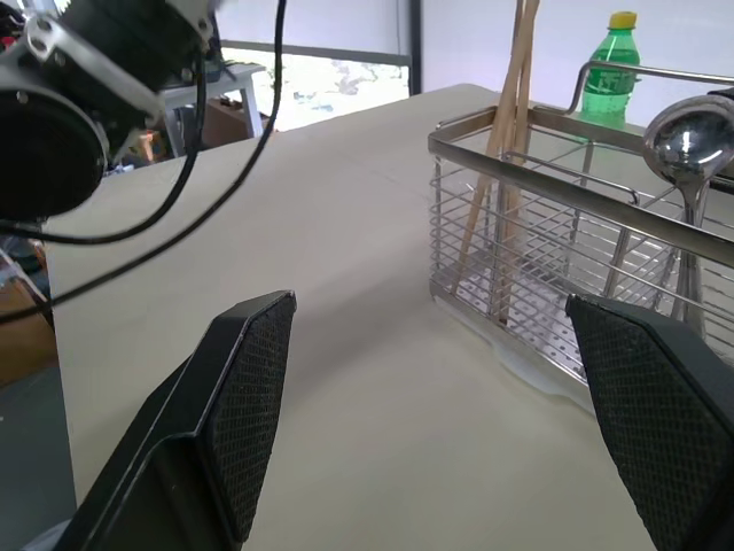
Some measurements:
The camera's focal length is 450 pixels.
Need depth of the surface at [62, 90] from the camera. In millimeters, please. It's about 204 mm away.
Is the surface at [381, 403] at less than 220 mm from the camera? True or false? False.
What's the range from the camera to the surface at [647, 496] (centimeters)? Approximately 7.1 cm.
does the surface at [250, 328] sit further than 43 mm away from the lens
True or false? True.
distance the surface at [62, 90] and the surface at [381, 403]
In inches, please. Somewhere around 9.5 in.
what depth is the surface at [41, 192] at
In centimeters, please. Somewhere near 20.4 cm.
